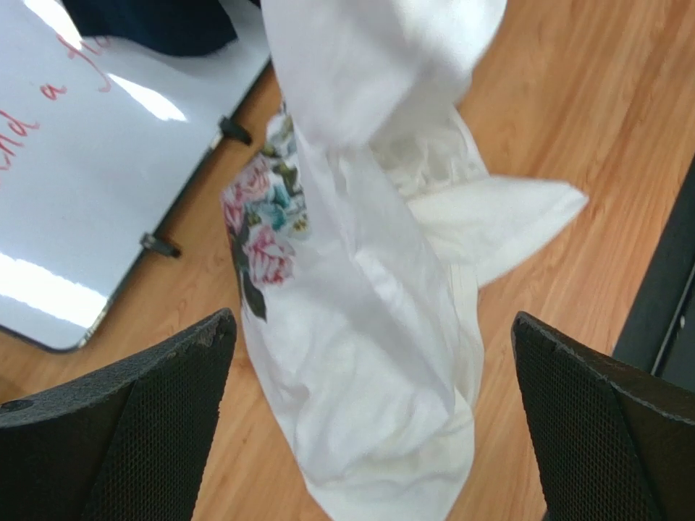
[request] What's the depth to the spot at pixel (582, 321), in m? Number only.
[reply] 0.393
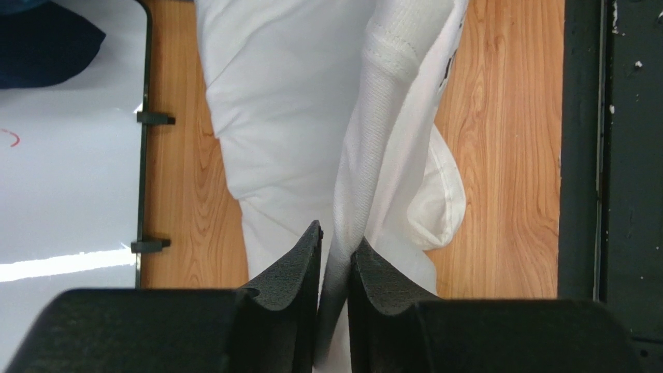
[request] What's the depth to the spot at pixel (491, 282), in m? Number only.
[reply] 0.322
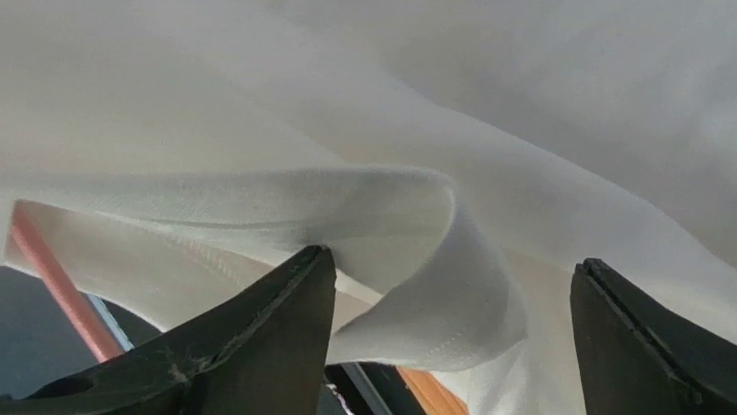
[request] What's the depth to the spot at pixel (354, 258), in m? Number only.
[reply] 0.148
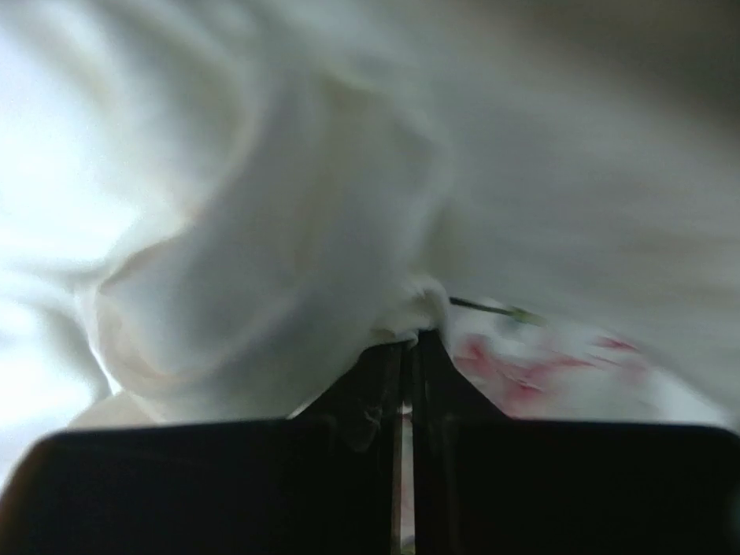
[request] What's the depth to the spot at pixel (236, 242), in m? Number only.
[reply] 0.155
